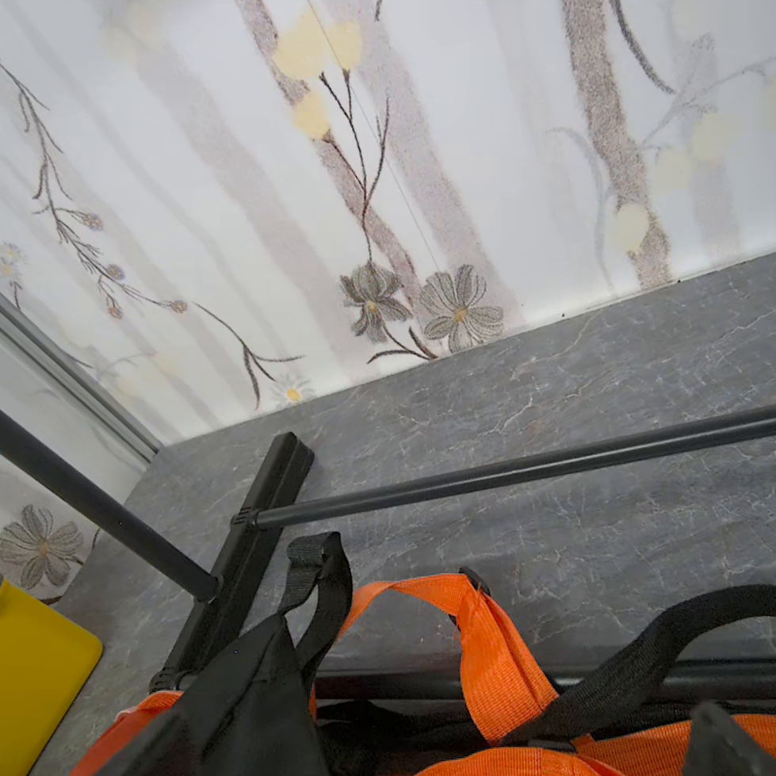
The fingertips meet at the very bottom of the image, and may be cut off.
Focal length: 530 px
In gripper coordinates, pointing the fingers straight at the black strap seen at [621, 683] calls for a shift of 9.7 cm to the right and 13.9 cm down.
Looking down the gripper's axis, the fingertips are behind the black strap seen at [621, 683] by 13.2 cm.
